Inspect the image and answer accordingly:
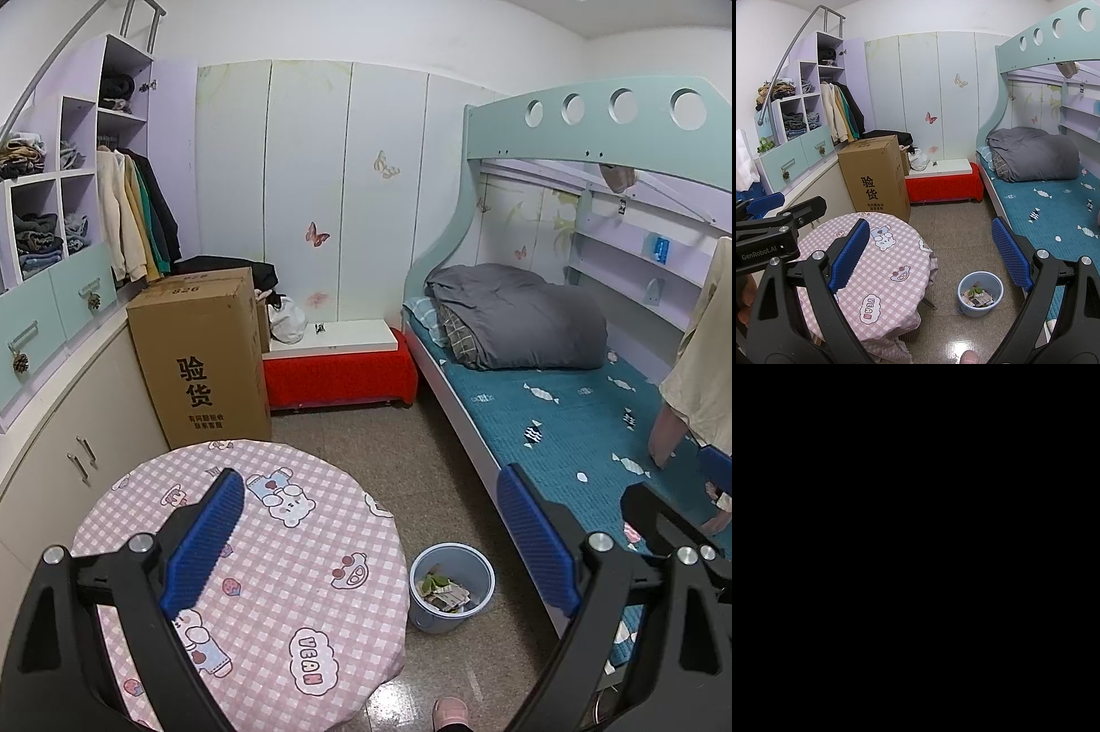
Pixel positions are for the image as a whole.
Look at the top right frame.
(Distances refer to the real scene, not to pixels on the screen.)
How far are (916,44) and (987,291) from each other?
2.235m

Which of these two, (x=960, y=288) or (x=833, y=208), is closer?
(x=960, y=288)

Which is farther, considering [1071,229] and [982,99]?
[982,99]

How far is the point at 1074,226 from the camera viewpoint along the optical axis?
0.715 metres

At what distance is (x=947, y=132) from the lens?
1825 millimetres

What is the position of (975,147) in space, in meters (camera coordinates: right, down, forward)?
(0.652, -0.387, 1.874)

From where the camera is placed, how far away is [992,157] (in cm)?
151.3

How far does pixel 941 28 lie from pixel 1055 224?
6.646ft

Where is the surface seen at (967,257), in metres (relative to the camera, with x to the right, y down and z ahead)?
(0.380, 0.604, 1.240)

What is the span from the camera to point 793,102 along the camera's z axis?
936 mm

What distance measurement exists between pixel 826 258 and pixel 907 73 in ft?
6.179

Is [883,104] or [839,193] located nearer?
[839,193]

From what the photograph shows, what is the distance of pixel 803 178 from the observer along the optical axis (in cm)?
104.3

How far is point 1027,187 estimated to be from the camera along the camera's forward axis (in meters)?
1.188

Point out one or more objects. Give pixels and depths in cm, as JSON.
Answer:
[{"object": "round table", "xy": [885, 266], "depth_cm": 49.8}, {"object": "light blue trash bin", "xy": [996, 280], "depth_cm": 78.0}]

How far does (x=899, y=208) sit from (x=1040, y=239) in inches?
44.18

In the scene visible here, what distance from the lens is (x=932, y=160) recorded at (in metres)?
2.000

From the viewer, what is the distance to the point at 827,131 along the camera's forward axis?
1292 millimetres
